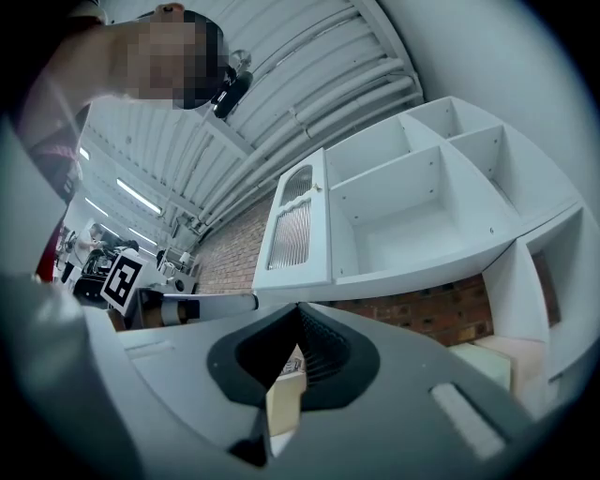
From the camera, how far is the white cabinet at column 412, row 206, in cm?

48.7cm

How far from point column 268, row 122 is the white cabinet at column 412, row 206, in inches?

64.2in

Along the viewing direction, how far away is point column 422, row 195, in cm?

43.1cm

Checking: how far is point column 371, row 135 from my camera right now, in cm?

54.2cm

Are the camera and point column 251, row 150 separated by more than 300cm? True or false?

false

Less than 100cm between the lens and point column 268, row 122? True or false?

false

